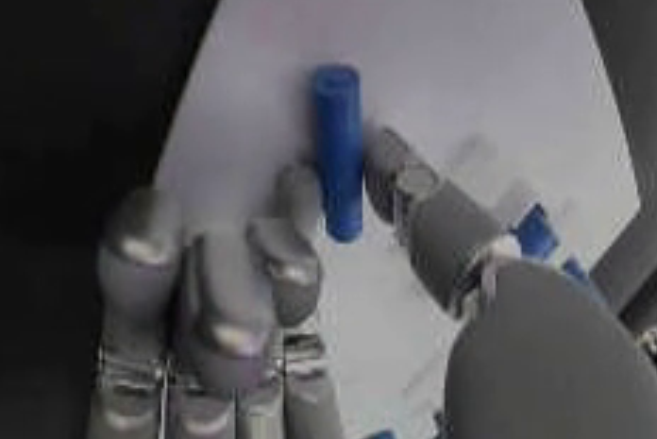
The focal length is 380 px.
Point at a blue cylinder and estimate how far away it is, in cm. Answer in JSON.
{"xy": [335, 97], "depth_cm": 10.0}
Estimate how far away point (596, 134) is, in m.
0.189
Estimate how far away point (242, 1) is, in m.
0.084
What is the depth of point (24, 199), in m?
0.089
